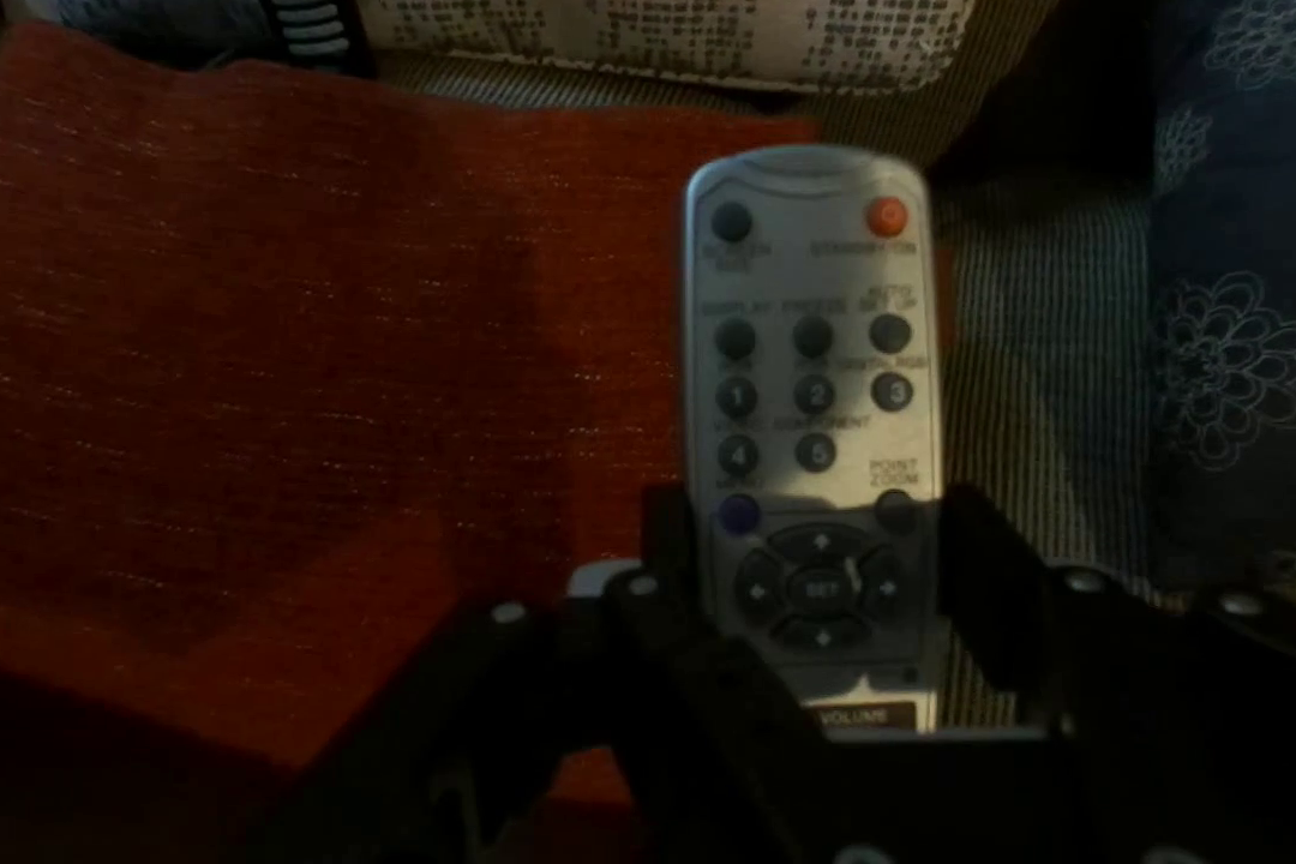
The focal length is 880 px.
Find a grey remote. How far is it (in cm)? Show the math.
Location: (811, 280)
Edge pixels: (686, 442), (942, 436)
Size in pixels = √((942 - 686)² + (442 - 436)²) = 256 px
True size ≈ 4.7 cm
Depth = focal length × true size / size in pixels = 880 × 4.7 / 256 = 16.2 cm
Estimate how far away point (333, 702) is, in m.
0.372
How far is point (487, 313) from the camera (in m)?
0.380
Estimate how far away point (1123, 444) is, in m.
0.490
